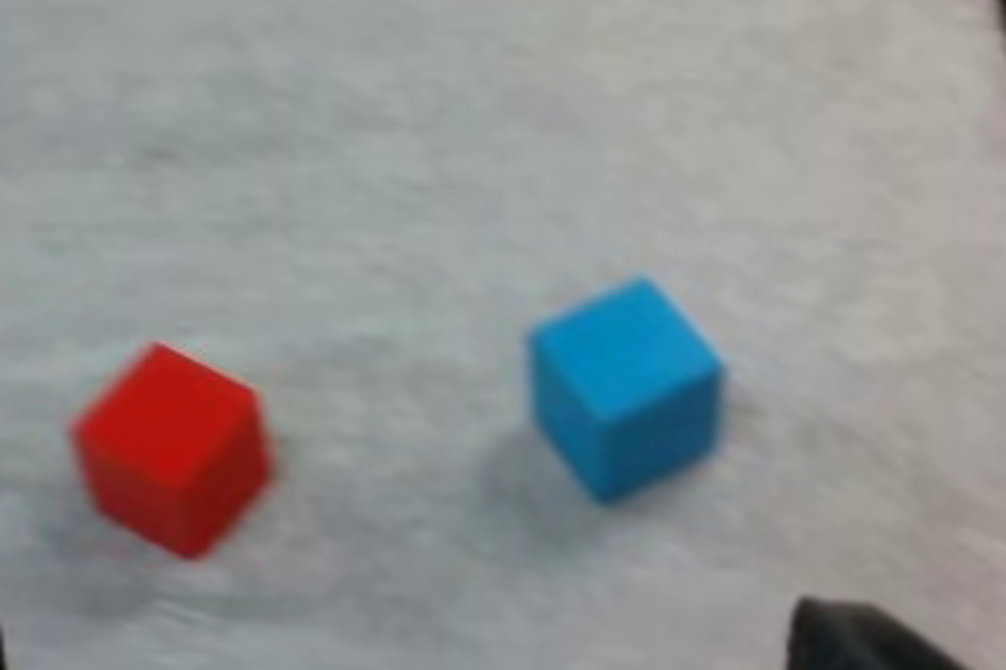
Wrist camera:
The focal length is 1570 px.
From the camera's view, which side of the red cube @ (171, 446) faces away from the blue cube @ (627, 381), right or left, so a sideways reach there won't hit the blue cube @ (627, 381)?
Left.
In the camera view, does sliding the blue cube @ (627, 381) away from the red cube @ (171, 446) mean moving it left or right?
Right.
